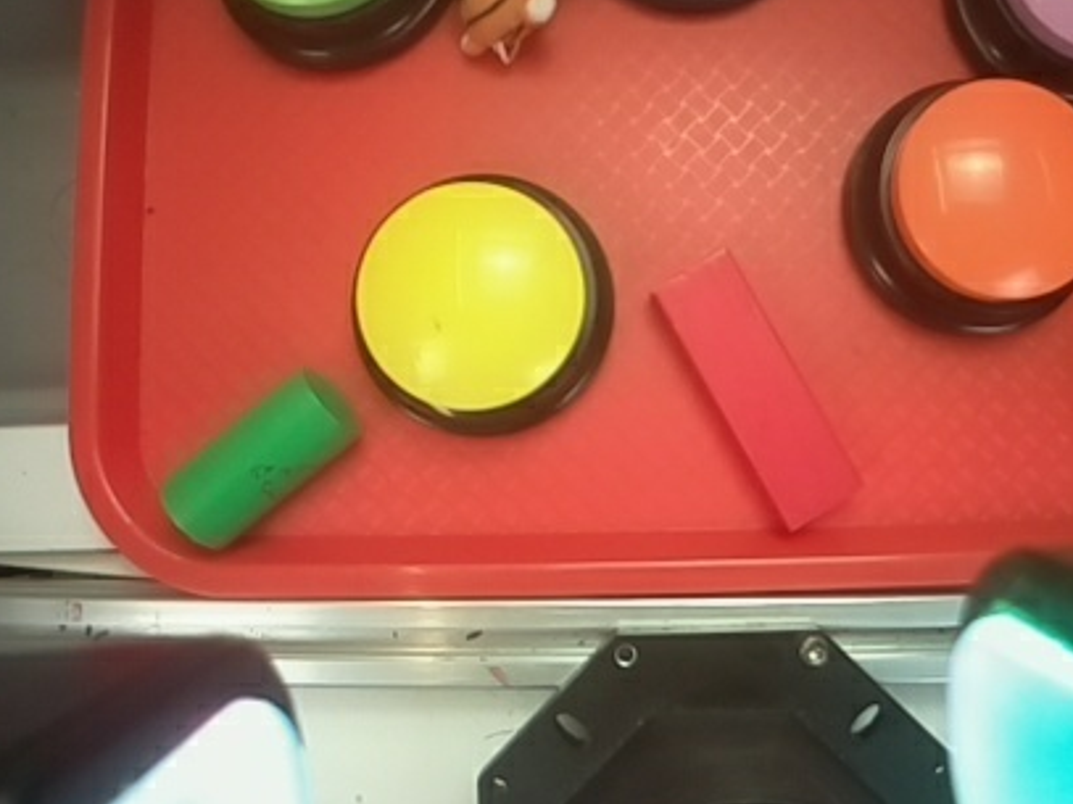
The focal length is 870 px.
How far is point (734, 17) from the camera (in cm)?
31.4
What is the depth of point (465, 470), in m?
0.301
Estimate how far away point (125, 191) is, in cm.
30.1
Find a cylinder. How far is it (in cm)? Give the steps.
Position in the image: (257, 459)
Opposite edges: (180, 529), (338, 396)
Size in the image = sqrt((338 - 180)^2 + (529 - 396)^2) = 207 px
True size ≈ 6.6 cm
Distance from the camera = focal length * true size / size in the image = 870 * 6.6 / 207 = 27.7 cm
